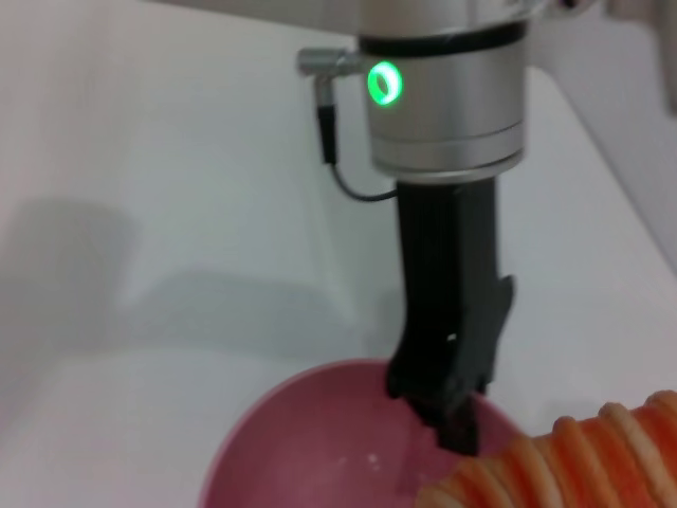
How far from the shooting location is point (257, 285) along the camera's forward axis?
0.437 m

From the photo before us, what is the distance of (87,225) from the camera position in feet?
1.416

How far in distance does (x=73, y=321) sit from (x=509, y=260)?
12.93 inches

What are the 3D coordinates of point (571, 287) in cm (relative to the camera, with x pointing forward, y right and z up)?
(52.3, 18.4, -2.6)

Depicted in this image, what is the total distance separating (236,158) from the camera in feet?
1.686

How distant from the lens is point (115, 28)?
58.4cm

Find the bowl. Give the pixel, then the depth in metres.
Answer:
(308, 446), 0.355 metres

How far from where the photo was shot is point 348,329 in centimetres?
43.4

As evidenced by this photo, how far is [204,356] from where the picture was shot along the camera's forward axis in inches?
15.39

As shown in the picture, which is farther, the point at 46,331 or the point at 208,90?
the point at 208,90

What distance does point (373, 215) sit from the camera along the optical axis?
0.515m

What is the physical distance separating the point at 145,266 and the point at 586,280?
349 mm

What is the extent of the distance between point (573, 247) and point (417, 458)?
0.898ft

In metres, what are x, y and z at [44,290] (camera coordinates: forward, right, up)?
(0.391, -0.182, -0.021)

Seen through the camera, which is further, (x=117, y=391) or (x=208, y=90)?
(x=208, y=90)

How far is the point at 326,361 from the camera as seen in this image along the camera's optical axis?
413 millimetres

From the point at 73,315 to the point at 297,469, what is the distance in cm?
16.2

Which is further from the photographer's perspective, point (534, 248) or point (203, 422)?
point (534, 248)

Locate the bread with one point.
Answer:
(571,466)
